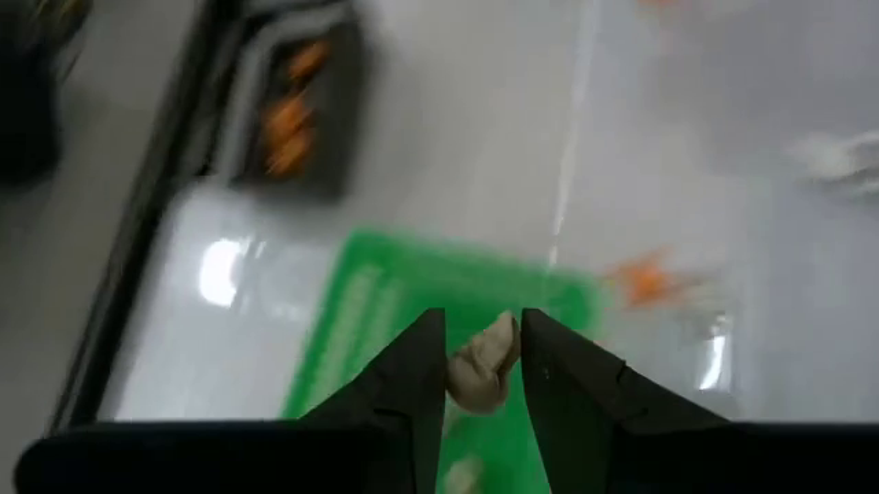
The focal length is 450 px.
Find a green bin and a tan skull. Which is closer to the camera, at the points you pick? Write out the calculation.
Green bin: at (411, 297), depth ≈ 23.3 cm
Tan skull: at (480, 371), depth ≈ 10.7 cm
Comparison: 10.7 < 23.3
Closer: tan skull
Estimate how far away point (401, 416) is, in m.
0.059
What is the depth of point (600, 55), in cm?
24.4
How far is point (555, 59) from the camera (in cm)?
25.3
